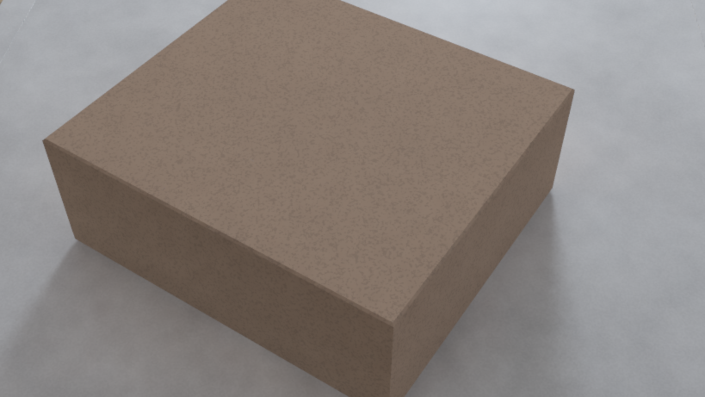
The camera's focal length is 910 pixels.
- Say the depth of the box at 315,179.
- The estimated depth of the box at 315,179 from the camera is 30.8cm.
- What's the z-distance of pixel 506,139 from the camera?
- In this image, the depth of pixel 506,139 is roughly 32.2cm.
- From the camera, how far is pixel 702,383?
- The range from the camera to pixel 702,383 is 31.6cm.
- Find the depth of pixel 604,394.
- The photo places pixel 604,394 at a depth of 31.3cm.
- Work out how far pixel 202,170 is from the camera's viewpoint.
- Measured from the camera, pixel 202,170 is 31.1cm away.
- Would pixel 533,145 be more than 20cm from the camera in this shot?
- yes
